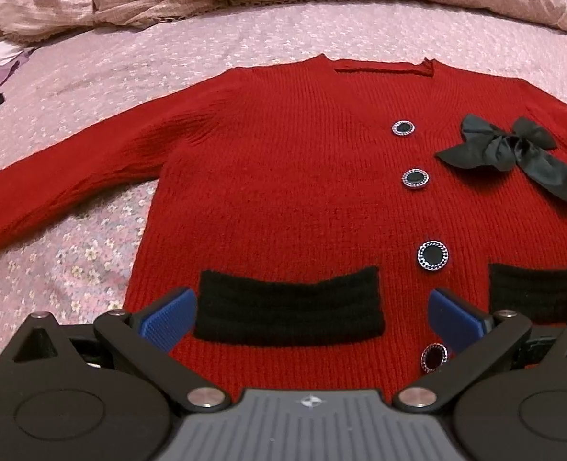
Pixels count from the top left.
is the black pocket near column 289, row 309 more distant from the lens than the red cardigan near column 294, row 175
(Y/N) N
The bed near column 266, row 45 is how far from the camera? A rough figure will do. 49 cm
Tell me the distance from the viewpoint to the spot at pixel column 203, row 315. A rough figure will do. 22 cm
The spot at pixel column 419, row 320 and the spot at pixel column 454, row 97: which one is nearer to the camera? the spot at pixel column 419, row 320
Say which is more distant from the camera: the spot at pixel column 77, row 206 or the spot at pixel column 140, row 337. the spot at pixel column 77, row 206
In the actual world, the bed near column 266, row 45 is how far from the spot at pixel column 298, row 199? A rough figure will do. 34 cm
